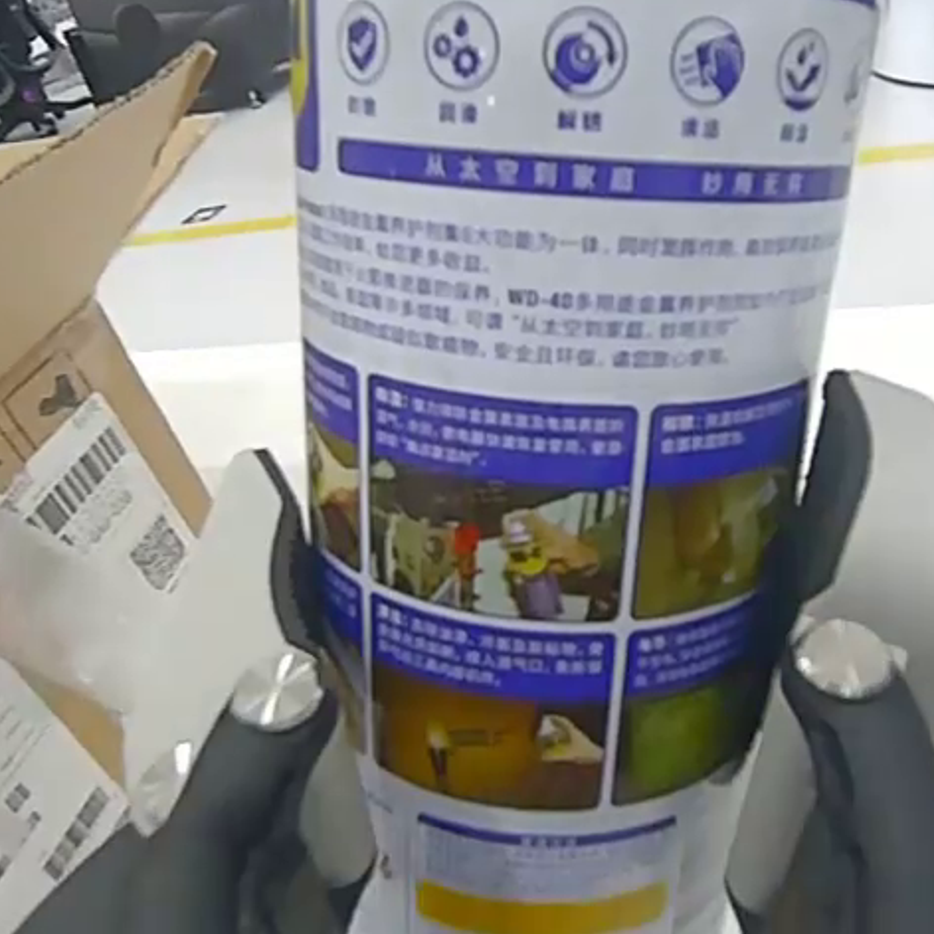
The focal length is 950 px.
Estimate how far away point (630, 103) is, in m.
0.08
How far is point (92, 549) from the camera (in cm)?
33.1
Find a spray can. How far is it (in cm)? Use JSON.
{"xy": [582, 34], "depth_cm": 7.4}
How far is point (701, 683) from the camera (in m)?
0.10
